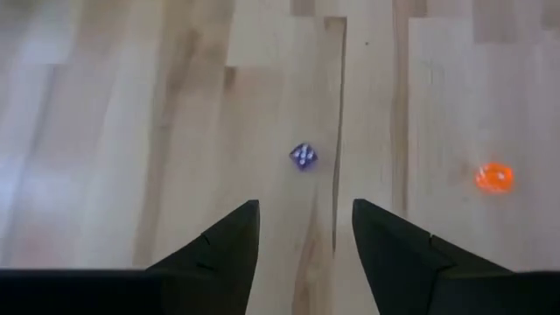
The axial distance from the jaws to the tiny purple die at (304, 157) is 3.2 in.
